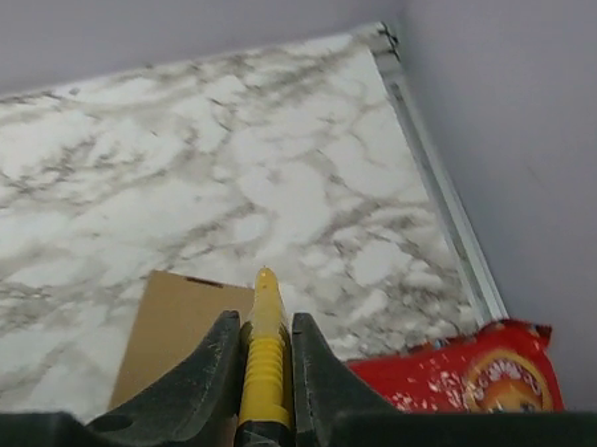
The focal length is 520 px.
- the depth at the surface at <154, 246>? Measure in cm.
= 48.8
- the depth at the surface at <518, 27>? Measure in cm.
= 41.1
- the depth at the surface at <407, 181>? Measure in cm.
= 53.0
- the depth at the surface at <7, 394>? Measure in cm.
= 42.6
- the depth at the surface at <385, 12>? Measure in cm.
= 60.6
- the depth at the surface at <393, 158>? Measure in cm.
= 54.0
